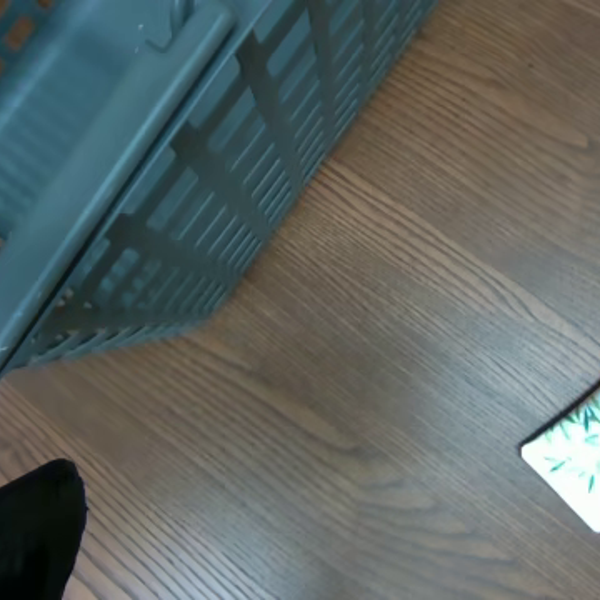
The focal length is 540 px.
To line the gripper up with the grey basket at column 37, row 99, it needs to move 24.3 centimetres left.
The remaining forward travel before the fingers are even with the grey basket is 35.8 centimetres.
